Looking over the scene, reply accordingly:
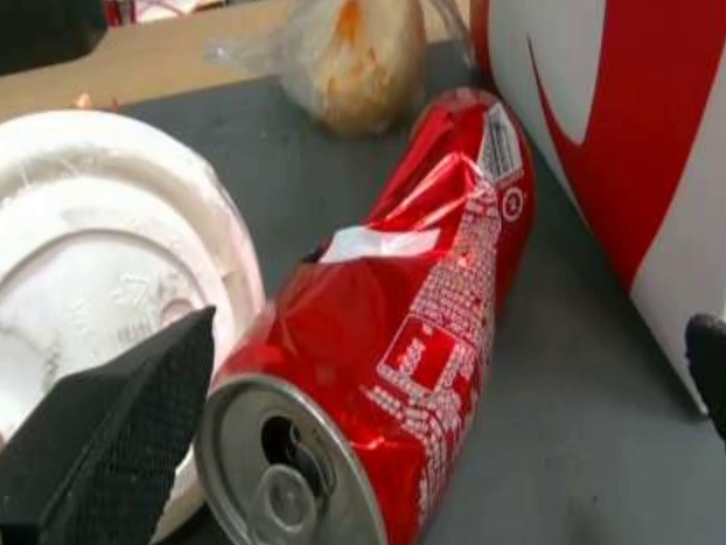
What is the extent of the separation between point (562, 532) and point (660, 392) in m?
0.057

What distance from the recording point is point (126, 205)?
0.138 meters

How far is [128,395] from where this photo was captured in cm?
9.1

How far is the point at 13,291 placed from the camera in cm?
12.5

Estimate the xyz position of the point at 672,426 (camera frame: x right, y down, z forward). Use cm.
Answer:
(9.8, 3.6, 17.1)

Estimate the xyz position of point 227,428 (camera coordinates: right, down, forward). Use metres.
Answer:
(-0.032, 0.028, 0.136)

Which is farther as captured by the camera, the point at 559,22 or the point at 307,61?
the point at 307,61

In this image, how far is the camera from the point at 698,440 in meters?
0.166

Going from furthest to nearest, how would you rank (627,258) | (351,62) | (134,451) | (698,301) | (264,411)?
(351,62) → (627,258) → (698,301) → (264,411) → (134,451)

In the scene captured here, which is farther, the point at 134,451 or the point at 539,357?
the point at 539,357

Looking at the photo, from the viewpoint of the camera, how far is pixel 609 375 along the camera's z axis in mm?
189

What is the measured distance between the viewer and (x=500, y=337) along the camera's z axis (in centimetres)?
20.8

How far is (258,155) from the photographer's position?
35.0 centimetres

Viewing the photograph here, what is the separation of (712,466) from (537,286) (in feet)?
0.272

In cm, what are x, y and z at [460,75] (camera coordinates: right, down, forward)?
(6.6, -9.9, 38.1)

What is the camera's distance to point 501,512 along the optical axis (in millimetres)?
160

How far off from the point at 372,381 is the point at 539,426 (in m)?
0.075

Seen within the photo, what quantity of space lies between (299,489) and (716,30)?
0.135 metres

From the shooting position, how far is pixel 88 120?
5.47 inches

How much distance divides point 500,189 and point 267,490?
110 mm

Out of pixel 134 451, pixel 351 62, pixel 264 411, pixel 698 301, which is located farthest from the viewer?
pixel 351 62

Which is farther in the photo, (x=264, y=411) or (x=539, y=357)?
(x=539, y=357)

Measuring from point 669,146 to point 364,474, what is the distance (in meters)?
0.118
